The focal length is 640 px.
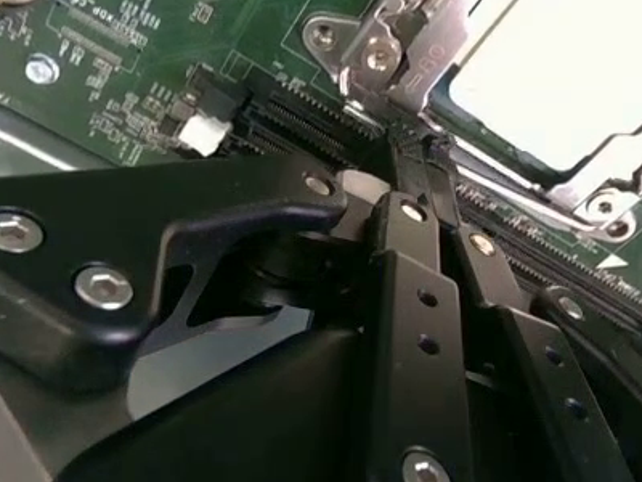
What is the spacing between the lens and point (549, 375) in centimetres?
8.7

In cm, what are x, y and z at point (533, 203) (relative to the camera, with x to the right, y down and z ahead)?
(5.5, -1.0, 16.2)

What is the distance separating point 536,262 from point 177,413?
130 mm

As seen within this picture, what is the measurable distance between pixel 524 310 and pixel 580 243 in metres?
0.07

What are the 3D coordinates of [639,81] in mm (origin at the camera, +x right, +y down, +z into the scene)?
(70, -35, 133)

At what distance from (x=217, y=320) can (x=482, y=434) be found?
46 millimetres

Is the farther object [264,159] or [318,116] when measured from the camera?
[318,116]

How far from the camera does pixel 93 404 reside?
0.236 feet

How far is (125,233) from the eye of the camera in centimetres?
8.1

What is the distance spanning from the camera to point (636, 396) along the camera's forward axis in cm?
9.8

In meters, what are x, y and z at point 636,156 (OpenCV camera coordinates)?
(0.075, -0.020, 0.147)

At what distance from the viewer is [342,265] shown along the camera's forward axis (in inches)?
4.42

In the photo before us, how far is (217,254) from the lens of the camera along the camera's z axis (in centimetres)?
9.7

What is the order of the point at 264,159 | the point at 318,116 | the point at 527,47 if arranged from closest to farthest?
the point at 264,159 → the point at 527,47 → the point at 318,116

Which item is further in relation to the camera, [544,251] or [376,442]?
[544,251]

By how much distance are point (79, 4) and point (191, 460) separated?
0.12 m

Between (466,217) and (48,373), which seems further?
(466,217)

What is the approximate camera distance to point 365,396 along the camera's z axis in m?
0.07

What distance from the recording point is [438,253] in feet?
0.37

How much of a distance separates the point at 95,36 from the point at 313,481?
122mm

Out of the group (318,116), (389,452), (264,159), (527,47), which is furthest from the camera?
(318,116)

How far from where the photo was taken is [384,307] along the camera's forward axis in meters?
0.09
